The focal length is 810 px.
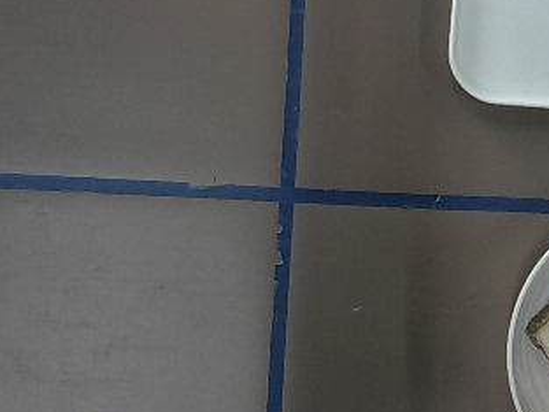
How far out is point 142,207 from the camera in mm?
538

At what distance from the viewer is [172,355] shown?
1.795ft

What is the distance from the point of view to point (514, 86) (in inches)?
21.03

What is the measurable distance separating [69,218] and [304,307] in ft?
0.543

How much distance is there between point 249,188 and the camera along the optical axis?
53.8cm

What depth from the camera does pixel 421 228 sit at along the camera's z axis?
0.543m

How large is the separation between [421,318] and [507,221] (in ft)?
0.286

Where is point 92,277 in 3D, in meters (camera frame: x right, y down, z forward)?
(-0.120, 0.047, 0.541)

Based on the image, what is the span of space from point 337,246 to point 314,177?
0.158 ft

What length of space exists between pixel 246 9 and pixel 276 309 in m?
0.200

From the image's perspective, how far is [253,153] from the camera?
21.11 inches

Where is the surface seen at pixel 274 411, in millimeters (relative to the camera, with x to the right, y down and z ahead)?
(0, 137, 552)

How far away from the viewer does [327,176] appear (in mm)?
539

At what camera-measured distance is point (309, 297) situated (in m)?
0.546

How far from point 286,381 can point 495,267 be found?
0.160 meters

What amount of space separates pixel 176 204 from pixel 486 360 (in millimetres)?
234

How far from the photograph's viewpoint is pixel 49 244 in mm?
539

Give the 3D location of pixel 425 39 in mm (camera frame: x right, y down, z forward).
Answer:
(100, -111, 532)
